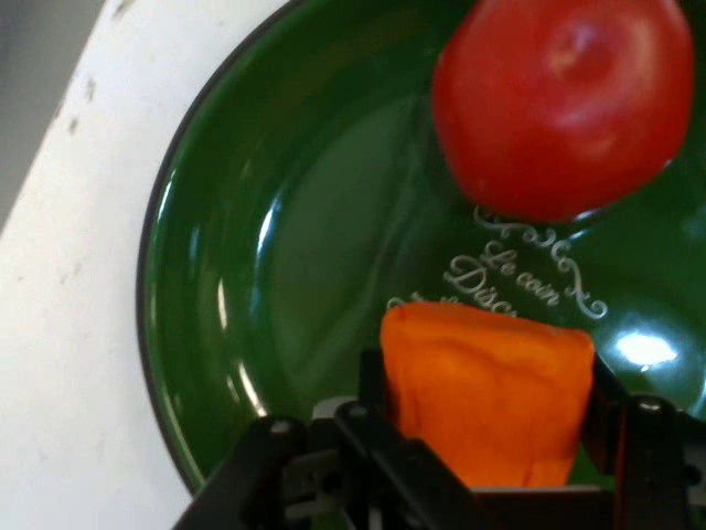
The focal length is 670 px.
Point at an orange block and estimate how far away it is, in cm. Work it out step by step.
Position in the image: (487, 403)
Endpoints: (387, 378), (582, 422)
Span in the image = sqrt((582 - 387)^2 + (422 - 378)^2) = 200 px
Real span: about 4.5 cm
Depth = focal length * real span / span in the image = 670 * 4.5 / 200 = 15.1 cm
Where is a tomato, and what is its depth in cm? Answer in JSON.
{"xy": [564, 99], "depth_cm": 16.8}
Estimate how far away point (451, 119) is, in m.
0.189
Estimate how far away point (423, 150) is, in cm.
23.6
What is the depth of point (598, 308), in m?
0.220
